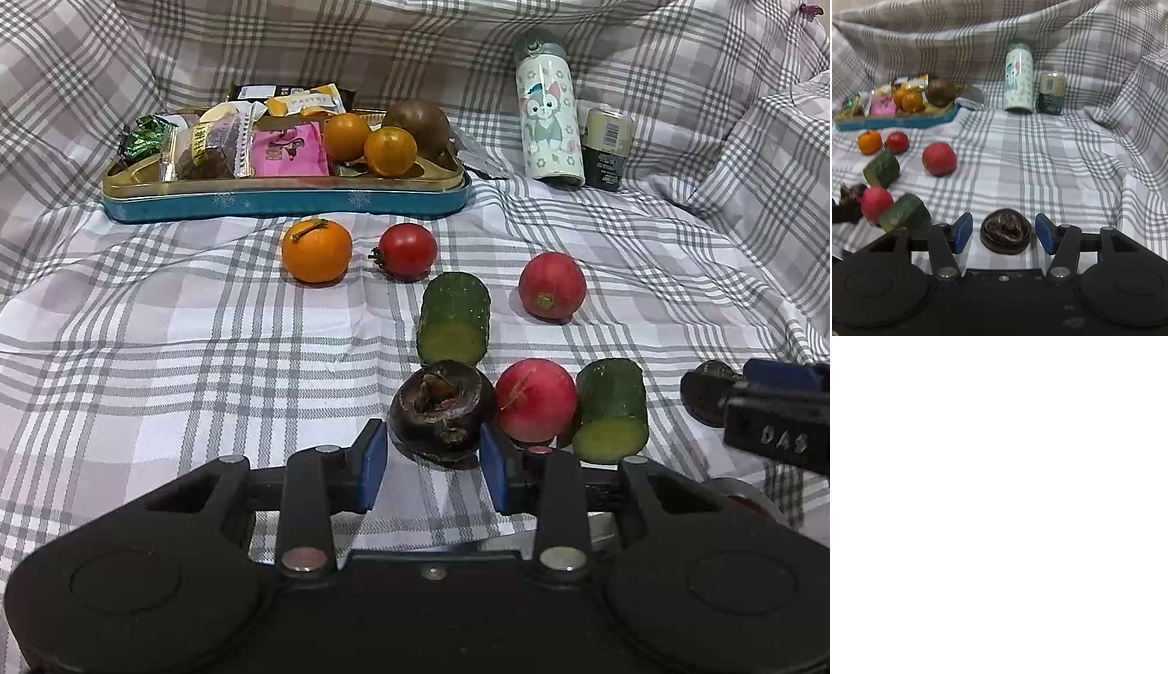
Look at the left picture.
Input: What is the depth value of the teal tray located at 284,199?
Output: Approximately 29.4 cm.
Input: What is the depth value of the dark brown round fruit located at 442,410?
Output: Approximately 17.1 cm.
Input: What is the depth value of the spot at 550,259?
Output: Approximately 24.7 cm.
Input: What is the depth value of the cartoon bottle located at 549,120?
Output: Approximately 40.6 cm.
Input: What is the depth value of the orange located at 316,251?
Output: Approximately 24.0 cm.
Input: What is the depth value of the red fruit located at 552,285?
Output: Approximately 24.1 cm.
